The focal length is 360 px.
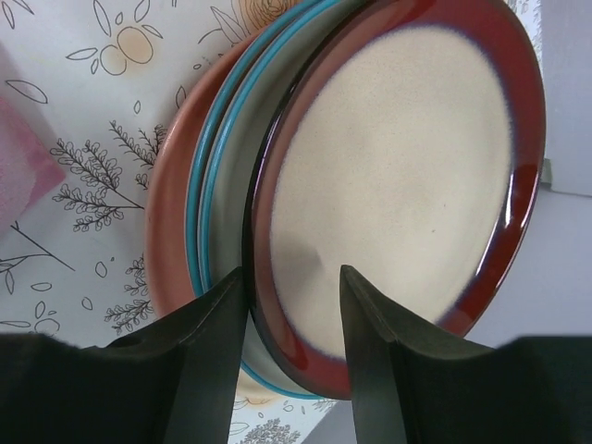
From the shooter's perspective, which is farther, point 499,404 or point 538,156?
point 538,156

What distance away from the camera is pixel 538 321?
0.302 m

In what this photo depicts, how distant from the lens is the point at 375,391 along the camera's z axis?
76mm

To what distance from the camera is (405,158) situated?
7.25 inches

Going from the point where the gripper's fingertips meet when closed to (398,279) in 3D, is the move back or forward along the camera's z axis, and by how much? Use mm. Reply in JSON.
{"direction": "forward", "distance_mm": 59}

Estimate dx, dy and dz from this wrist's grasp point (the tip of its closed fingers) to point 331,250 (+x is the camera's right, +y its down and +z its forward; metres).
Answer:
(0.018, -0.008, 0.022)

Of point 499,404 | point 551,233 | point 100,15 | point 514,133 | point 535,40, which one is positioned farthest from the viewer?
point 551,233

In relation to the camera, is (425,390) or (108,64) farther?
(108,64)

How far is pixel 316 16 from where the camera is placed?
129 mm

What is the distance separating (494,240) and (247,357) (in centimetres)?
18.8

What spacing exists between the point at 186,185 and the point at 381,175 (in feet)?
0.304

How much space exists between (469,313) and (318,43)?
0.655 ft

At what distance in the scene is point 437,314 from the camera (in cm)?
23.6

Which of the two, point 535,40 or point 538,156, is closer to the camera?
point 538,156

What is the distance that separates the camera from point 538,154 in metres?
0.229

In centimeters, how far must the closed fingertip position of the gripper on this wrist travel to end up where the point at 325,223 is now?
2.9

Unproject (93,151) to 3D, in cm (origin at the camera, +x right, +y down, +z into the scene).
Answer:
(-7.5, -2.8, 13.3)

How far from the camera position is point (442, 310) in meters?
0.239

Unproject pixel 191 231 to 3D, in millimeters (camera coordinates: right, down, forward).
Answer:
(-39, 2, 134)

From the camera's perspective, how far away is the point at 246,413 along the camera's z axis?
0.219 m

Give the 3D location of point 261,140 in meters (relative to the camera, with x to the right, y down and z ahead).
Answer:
(-0.013, -0.032, 0.133)

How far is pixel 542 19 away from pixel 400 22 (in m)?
0.245

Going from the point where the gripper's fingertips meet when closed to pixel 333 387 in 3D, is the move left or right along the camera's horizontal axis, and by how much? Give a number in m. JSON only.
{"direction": "right", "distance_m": 0.019}

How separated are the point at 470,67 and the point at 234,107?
0.129 m

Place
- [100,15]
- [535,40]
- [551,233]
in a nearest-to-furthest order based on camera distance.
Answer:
1. [100,15]
2. [535,40]
3. [551,233]

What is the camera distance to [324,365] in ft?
0.581
